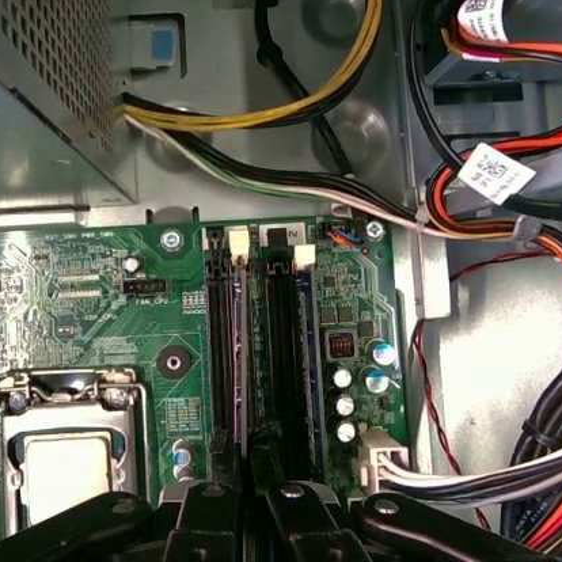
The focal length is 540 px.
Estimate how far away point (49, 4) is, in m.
0.104
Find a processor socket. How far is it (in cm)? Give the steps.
Pixel: (76, 433)
Edge pixels: (3, 453), (146, 442)
Span in the image = sqrt((146 - 3)^2 + (453 - 442)^2) = 143 px
Actual span ≈ 4.9 cm
Distance = focal length * actual span / span in the image = 540 * 4.9 / 143 = 18.5 cm
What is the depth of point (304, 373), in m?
0.176
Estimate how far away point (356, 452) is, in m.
0.177
